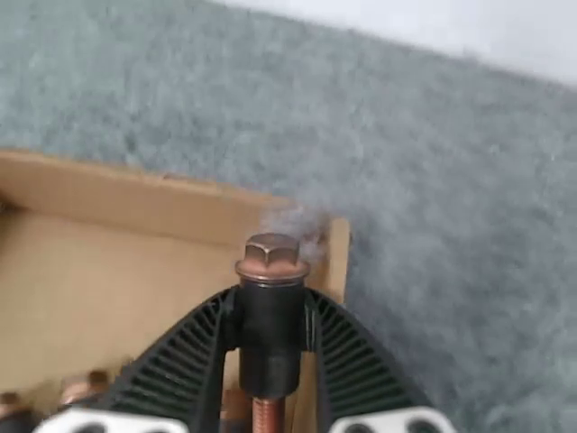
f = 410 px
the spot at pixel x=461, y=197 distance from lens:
219 mm
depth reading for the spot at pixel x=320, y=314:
115 mm
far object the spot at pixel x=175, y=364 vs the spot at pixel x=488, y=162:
the spot at pixel x=488, y=162
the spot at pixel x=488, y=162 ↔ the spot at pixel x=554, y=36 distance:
101 mm
